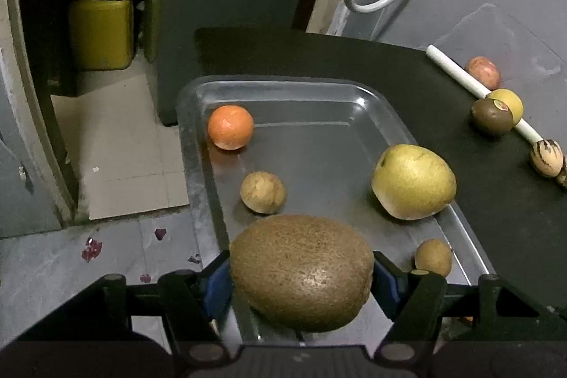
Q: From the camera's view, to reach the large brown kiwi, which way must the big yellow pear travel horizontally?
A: left
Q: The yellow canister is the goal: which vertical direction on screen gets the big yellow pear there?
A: up
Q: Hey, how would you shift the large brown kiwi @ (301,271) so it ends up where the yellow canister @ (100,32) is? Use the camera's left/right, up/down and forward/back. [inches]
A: left by 36.0, then up by 27.3, then forward by 40.3
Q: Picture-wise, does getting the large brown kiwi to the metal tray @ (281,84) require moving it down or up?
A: up
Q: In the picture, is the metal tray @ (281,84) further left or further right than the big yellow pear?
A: left
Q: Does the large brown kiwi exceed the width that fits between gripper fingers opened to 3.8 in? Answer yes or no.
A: no
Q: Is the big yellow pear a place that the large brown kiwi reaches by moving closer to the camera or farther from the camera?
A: farther
